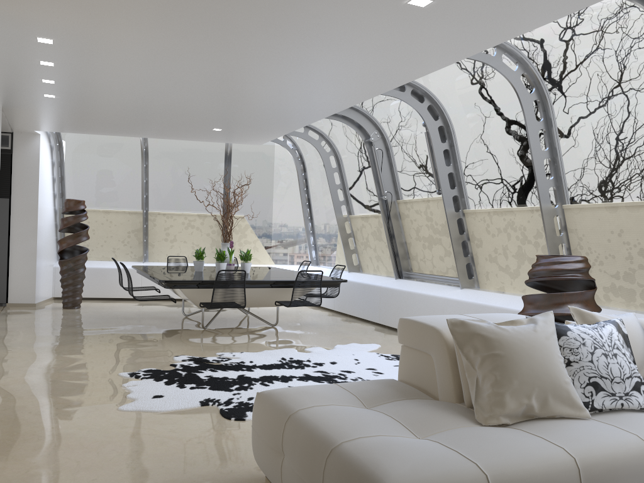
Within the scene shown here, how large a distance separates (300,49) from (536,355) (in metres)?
3.22

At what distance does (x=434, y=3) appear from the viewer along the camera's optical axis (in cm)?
372

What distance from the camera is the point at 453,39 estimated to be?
436 centimetres

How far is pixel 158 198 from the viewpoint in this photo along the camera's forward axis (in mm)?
10872

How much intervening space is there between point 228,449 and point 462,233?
471 centimetres

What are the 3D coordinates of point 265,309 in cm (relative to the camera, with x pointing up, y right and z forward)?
(-122, -101, 1001)

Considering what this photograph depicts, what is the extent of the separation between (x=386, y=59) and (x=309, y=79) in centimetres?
99

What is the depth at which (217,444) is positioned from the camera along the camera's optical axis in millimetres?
3480

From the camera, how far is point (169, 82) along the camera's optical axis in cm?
589

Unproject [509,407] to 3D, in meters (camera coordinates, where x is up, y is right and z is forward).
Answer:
(-0.77, 0.87, 2.59)

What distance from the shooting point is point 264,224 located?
1140 cm

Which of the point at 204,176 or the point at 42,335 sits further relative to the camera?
the point at 204,176

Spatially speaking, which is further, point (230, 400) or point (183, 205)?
point (183, 205)

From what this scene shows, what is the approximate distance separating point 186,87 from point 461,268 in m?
3.97

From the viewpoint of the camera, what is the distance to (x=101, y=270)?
34.5ft

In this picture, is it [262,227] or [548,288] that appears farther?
[262,227]

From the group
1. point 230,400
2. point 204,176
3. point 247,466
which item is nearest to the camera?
point 247,466

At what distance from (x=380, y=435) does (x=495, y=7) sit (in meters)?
2.92

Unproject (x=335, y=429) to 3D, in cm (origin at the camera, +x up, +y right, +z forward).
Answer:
(-82, 6, 242)

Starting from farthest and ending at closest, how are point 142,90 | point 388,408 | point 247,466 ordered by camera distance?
point 142,90, point 247,466, point 388,408

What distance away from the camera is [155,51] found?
4.88m

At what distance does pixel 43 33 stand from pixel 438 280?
5.57m

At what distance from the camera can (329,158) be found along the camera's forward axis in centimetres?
1008
